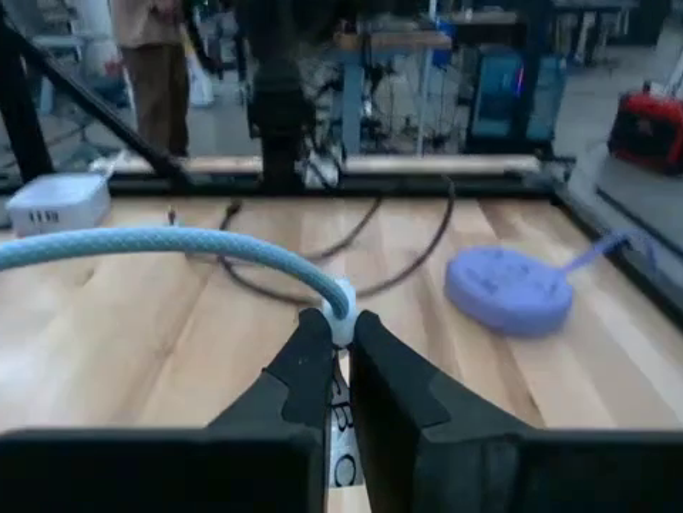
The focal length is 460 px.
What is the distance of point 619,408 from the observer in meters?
0.331

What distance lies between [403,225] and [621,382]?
0.288 metres

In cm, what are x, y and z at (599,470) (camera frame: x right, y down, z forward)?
(1.9, 1.6, 3.7)

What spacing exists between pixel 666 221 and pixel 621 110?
942mm

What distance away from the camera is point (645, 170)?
2.757 m

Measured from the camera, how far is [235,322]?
0.402m

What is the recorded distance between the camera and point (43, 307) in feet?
1.352

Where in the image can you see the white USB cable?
[100,242]

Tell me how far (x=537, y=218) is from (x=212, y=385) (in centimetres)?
44.9

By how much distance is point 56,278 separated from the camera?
455 mm

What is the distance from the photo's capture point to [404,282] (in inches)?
18.28

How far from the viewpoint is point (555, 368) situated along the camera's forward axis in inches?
14.28

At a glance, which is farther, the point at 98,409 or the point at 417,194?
the point at 417,194

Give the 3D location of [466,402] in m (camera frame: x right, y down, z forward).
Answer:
(0.017, 0.021, 0.067)

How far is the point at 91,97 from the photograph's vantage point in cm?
58.8

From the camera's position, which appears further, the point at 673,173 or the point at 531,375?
the point at 673,173

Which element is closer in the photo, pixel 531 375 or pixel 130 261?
pixel 531 375
